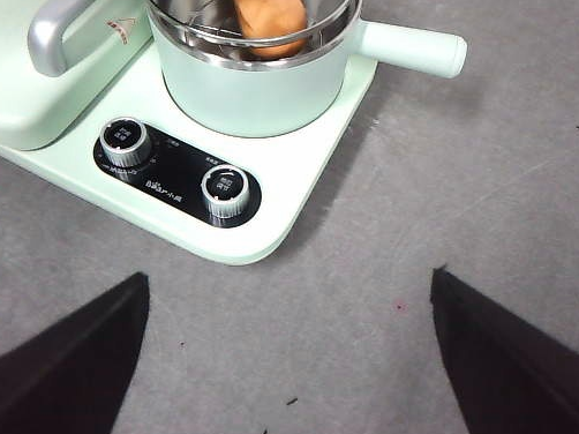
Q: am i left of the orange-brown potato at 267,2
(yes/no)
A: no
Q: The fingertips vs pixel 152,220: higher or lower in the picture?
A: Lower.
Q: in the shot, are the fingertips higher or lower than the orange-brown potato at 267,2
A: Lower.
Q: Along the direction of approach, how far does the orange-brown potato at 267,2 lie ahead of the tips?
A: About 27.6 cm.
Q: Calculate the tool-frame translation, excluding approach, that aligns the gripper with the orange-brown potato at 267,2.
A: 1.5 cm left and 4.5 cm up.
